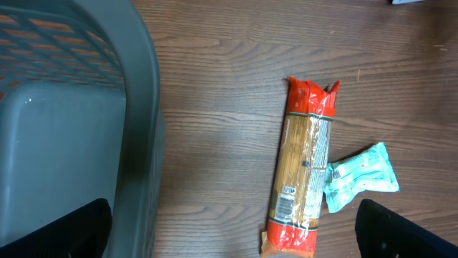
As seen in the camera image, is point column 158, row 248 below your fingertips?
yes
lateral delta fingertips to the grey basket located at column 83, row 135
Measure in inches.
9.0 left
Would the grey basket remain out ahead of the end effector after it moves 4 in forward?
yes
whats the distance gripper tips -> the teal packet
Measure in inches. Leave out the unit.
14.6
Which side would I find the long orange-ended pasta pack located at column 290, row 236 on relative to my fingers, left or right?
right
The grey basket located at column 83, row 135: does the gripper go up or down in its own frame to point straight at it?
down
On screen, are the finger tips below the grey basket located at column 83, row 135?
yes
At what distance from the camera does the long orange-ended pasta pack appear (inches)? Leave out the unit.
14.9
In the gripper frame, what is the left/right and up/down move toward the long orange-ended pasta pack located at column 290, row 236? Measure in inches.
3.9 right; 9.8 down
